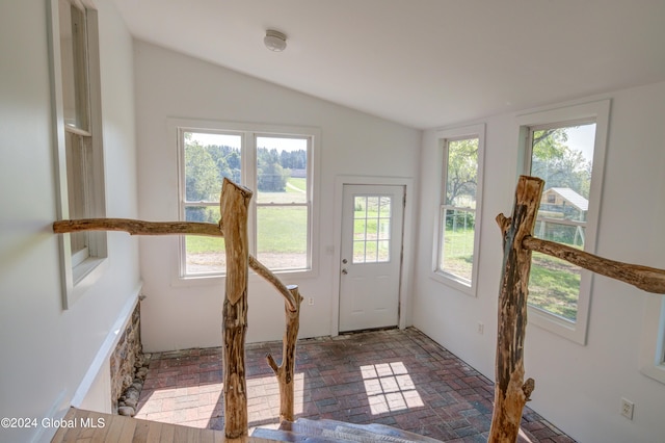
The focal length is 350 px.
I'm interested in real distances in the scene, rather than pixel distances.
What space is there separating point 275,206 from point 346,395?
2.26m

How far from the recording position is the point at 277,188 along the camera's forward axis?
14.2 feet

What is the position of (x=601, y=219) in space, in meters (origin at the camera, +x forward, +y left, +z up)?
(2.58, -1.98, 0.01)

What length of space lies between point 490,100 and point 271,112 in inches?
93.6

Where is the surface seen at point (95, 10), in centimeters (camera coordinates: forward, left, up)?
(230, 156, 138)

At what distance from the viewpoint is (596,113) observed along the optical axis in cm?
261

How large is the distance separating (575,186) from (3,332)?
3.57 metres

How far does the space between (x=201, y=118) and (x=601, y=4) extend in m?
3.53

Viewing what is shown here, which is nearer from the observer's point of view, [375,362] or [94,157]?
[94,157]

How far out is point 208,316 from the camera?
13.5 feet

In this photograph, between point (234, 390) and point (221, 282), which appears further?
point (221, 282)

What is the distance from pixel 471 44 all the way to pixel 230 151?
2.79m

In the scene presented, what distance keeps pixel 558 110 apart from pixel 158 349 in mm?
4645

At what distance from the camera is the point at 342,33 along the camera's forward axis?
255 cm

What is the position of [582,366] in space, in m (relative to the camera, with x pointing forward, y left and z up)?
(2.73, -1.95, -1.13)

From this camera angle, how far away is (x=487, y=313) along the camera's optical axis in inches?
144

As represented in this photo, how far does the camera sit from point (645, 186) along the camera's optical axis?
2.32m

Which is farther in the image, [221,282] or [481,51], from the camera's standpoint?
[221,282]

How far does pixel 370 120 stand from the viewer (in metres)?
4.52

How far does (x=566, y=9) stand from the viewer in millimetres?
1805

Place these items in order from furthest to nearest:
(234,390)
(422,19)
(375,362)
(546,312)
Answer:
(375,362)
(546,312)
(422,19)
(234,390)

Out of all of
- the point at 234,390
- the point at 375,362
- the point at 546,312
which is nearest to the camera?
the point at 234,390

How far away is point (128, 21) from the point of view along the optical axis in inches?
126
